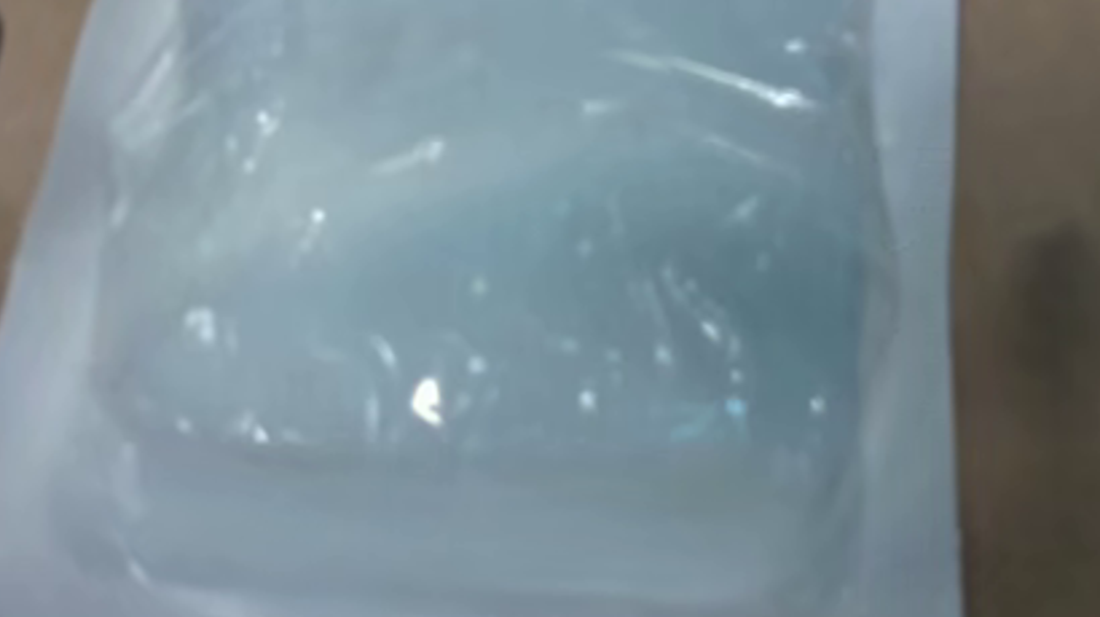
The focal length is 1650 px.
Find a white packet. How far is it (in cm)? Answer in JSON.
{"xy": [465, 390], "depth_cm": 10.1}
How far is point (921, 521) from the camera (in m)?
0.120
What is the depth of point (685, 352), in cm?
10.0
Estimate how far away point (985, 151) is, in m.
0.135
